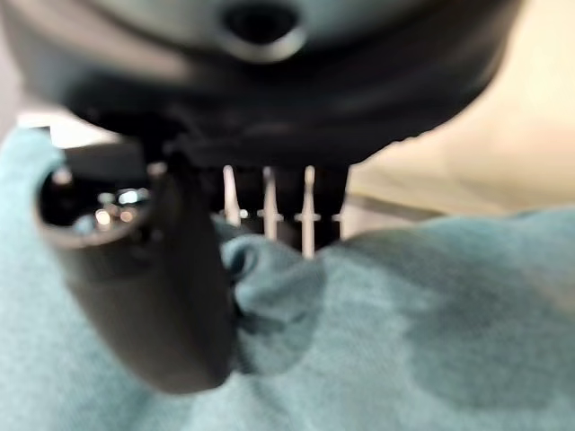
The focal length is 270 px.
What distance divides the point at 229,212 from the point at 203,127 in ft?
0.230

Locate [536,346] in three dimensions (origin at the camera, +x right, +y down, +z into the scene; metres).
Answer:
(0.078, 0.038, 0.084)

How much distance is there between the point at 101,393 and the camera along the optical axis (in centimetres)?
9.4

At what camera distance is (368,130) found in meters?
0.062

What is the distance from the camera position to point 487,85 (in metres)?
0.060

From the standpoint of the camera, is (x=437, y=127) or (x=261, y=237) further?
(x=261, y=237)

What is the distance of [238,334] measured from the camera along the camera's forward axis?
0.098 metres

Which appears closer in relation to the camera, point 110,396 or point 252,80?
point 252,80

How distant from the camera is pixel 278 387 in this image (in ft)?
0.309

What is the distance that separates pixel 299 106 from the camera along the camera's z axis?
0.175 ft

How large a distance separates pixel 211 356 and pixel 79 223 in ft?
0.164

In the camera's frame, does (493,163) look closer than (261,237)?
No

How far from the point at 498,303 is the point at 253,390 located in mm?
88

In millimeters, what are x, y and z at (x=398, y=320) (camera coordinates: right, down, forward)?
(38, 33, 93)

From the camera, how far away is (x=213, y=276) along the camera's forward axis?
0.247ft

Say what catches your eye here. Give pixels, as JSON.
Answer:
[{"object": "cloth", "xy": [404, 341]}]

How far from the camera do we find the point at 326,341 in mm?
94

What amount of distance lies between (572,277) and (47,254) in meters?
0.190
